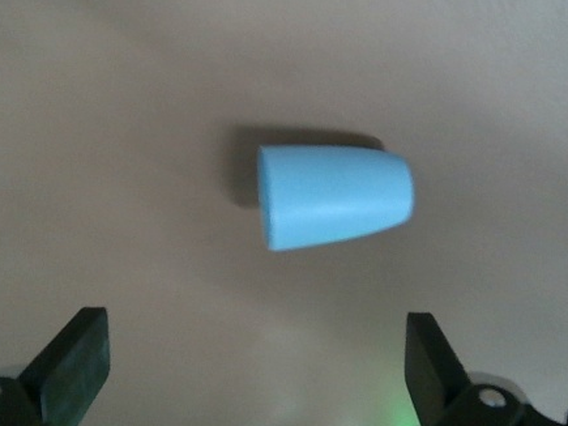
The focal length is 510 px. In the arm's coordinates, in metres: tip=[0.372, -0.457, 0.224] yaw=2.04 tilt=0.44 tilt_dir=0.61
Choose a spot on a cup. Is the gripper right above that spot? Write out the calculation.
Cup: pixel (334, 196)
Spot straight below the gripper: (251, 78)
Offset right in the picture ≈ 0.052 m
Offset up in the picture ≈ -0.065 m
Picture right, in the arm's axes = (cos(yaw), sin(yaw)) = (cos(2.04), sin(2.04)) = (-0.452, 0.892)
Picture up, in the arm's axes = (-sin(yaw), cos(yaw)) = (-0.892, -0.452)
Move = offset right × picture right + offset up × picture up = 0.052 × (-0.452, 0.892) + (-0.065) × (-0.892, -0.452) = (0.034, 0.076) m
Target = tip + move = (0.372, -0.457) + (0.034, 0.076) = (0.406, -0.381) m
Distance to move = √(0.034² + 0.076²) = 0.083 m
Lined up (within 0.02 m)? 0.083 ≥ 0.02, so no
